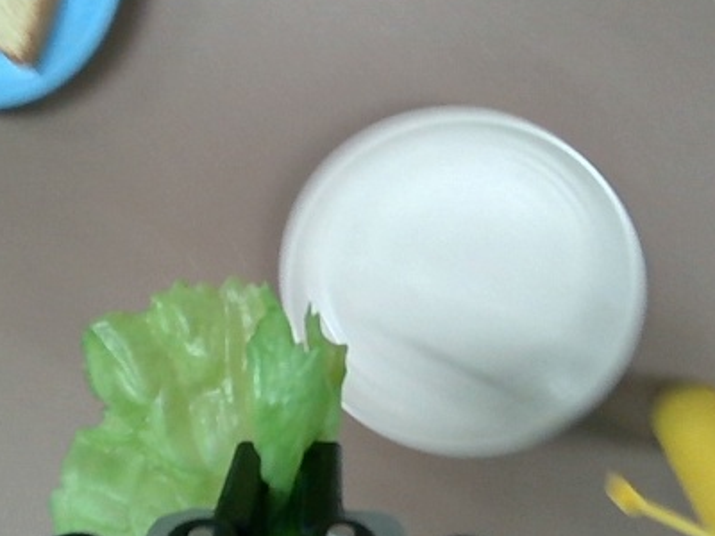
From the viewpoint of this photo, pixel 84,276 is 18.0 inches away.
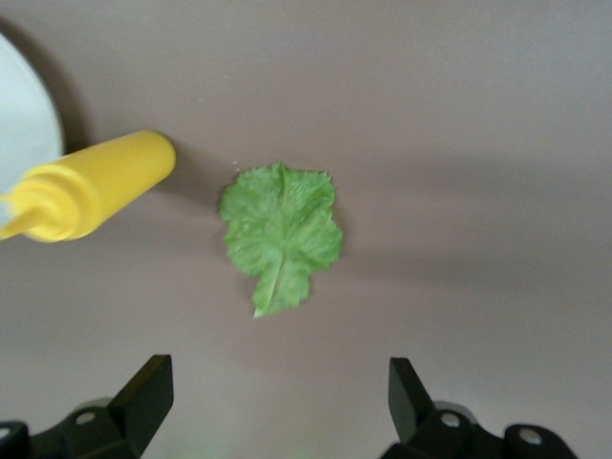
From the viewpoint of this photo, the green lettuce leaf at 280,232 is 13.9 inches away.
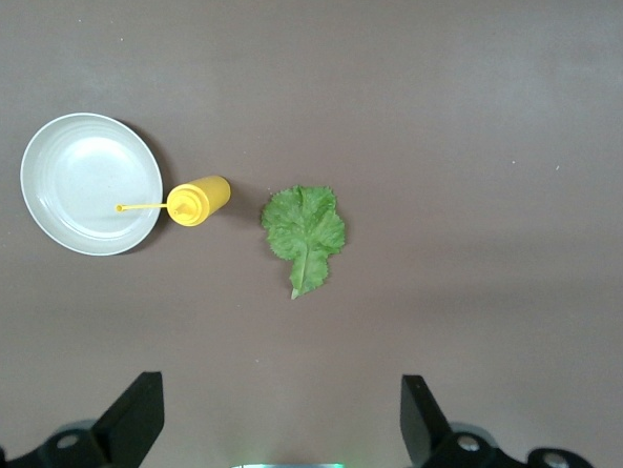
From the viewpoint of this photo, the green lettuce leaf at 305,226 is 22.9 inches away.
